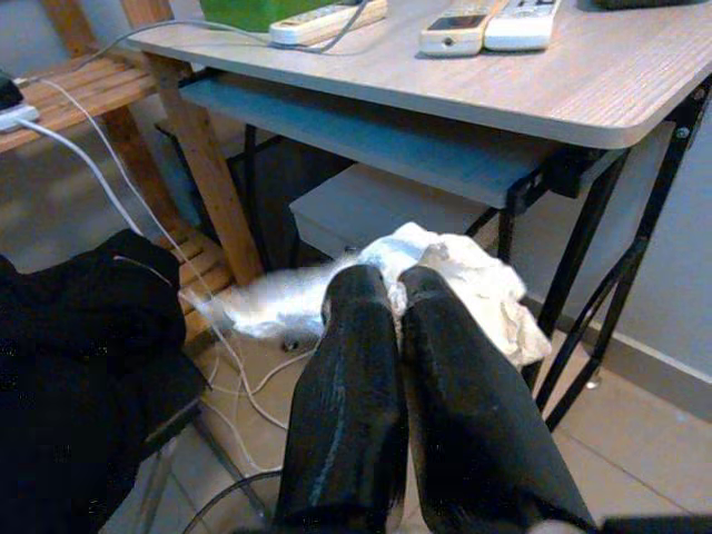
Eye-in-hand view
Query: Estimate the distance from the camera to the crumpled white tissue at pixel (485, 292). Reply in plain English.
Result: The range from the camera to the crumpled white tissue at pixel (485, 292) is 11.2 cm.
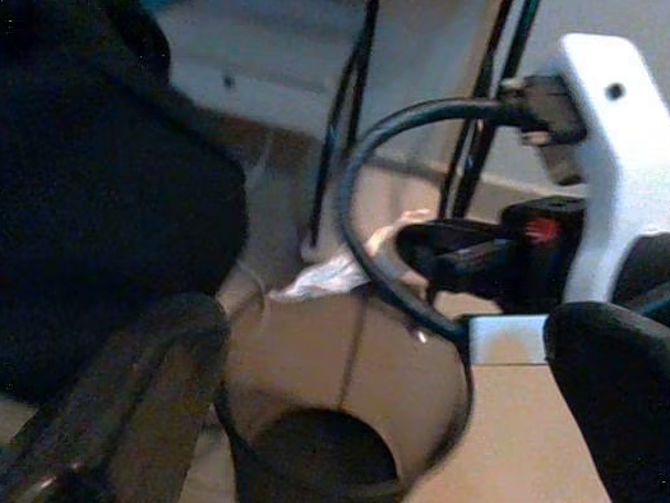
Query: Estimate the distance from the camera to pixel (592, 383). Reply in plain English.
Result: The range from the camera to pixel (592, 383) is 8.5 cm.
